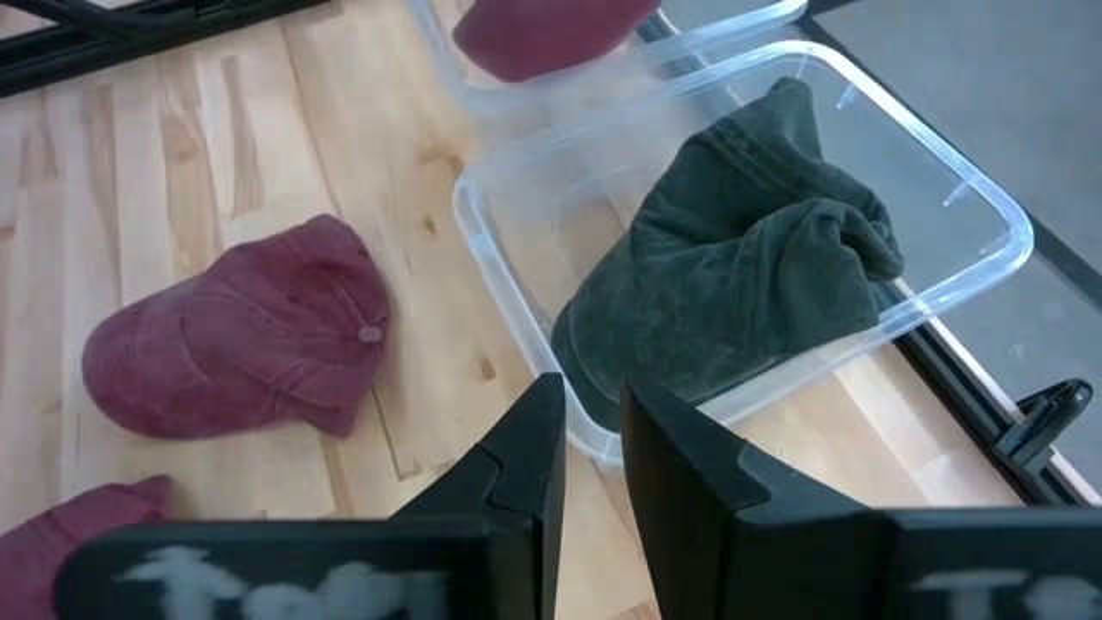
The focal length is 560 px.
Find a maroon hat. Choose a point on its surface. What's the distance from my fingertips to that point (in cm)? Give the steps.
Where the fingertips would meet: at (602, 405), depth ≈ 10.9 cm
Maroon hat: at (243, 352), depth ≈ 36.4 cm
Forward = object depth − fingertip depth = 36.4 − 10.9 = 25.5 cm
Right of the fingertips ≈ -20.8 cm
Down from the fingertips ≈ 0.9 cm
Distance = √(forward² + right² + down²) = √(25.5² + (-20.8)² + 0.9²) = 32.9 cm
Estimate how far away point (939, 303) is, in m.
0.255
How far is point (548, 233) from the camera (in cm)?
47.2
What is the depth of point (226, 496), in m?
0.380
